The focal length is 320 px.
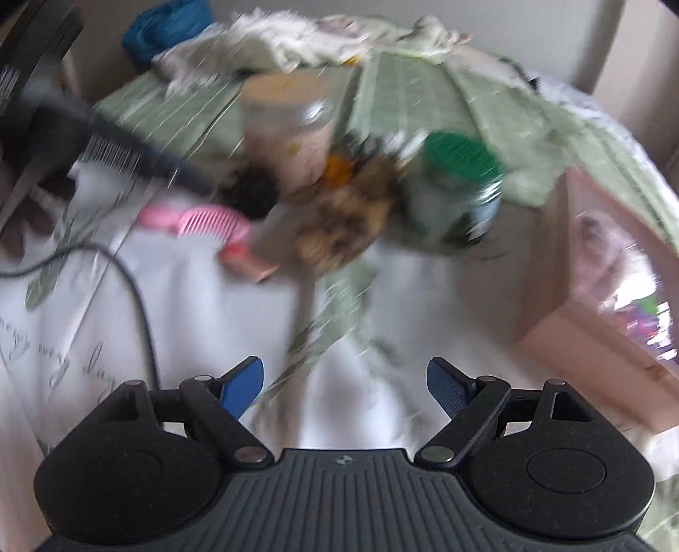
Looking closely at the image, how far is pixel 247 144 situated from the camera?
0.750ft

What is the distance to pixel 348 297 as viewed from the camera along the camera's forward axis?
22.0 centimetres

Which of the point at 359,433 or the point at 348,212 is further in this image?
the point at 348,212

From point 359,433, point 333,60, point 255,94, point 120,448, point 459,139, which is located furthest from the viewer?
point 333,60

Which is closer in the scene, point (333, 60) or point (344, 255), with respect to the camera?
point (344, 255)

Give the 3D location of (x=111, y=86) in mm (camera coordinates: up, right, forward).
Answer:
(1288, -1494, 1299)

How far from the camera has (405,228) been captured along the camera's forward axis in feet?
0.875

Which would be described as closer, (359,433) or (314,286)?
(359,433)

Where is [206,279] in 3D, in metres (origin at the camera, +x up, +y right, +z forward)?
(0.006, -0.099, 0.214)

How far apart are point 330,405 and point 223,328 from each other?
3.34 inches

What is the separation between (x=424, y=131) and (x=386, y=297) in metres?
0.264

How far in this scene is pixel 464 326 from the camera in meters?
0.212

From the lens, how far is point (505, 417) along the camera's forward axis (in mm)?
77

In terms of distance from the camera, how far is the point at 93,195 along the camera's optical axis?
0.259m

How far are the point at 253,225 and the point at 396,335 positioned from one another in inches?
5.73

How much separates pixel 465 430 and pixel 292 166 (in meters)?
0.229

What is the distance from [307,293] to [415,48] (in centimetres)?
74.6

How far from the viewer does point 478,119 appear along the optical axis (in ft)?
1.315

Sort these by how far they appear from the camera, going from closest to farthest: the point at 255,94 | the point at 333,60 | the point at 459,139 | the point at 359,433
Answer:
the point at 359,433
the point at 255,94
the point at 459,139
the point at 333,60

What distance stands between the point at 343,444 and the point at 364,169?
0.637 feet

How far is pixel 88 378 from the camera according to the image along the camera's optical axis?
0.510ft

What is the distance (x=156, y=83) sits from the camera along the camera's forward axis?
0.437m

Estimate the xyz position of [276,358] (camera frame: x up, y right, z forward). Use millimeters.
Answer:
(-43, -42, 187)
